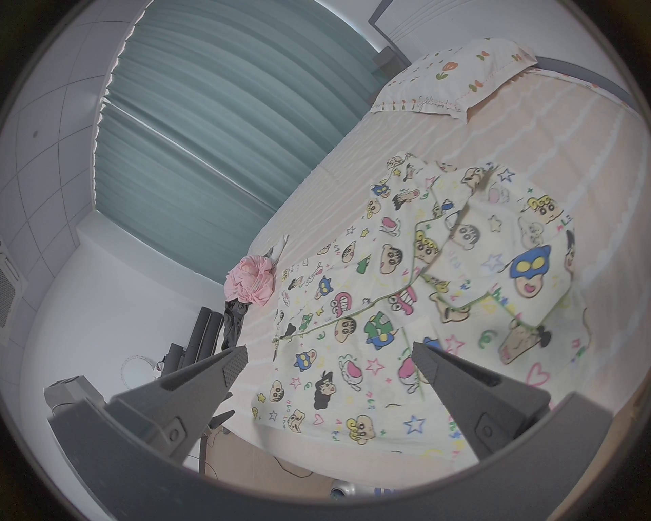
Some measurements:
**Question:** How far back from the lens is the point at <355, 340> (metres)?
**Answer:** around 0.26 m

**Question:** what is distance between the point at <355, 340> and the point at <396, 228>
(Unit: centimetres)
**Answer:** around 20 cm

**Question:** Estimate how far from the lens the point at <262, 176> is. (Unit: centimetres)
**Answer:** around 146 cm

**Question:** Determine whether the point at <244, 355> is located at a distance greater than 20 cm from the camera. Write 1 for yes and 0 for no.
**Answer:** 0

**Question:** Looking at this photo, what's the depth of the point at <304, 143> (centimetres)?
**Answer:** around 129 cm

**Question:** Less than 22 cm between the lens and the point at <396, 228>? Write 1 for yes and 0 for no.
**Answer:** 0

